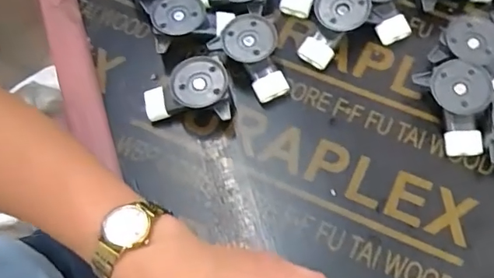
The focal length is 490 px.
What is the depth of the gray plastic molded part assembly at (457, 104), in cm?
36.3
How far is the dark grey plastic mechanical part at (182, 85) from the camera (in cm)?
37.4
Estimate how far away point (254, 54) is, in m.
0.370
